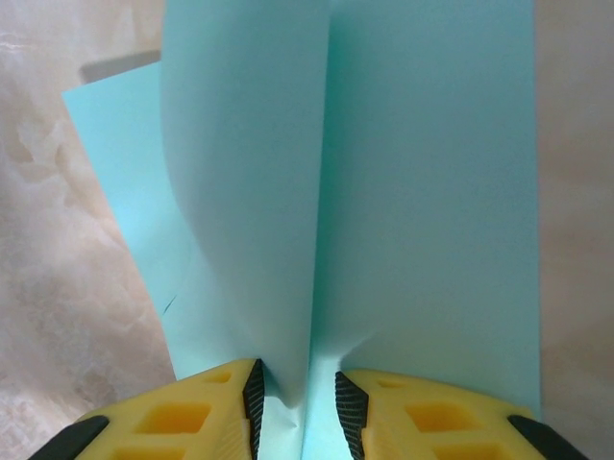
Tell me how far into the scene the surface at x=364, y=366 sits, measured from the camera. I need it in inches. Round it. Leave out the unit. 3
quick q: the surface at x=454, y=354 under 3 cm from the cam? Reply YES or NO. NO
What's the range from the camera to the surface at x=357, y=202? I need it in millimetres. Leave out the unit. 64
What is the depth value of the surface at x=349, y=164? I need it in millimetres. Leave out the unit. 63
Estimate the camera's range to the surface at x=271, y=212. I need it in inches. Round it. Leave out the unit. 3
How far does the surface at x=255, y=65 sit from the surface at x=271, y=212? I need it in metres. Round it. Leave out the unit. 0.03
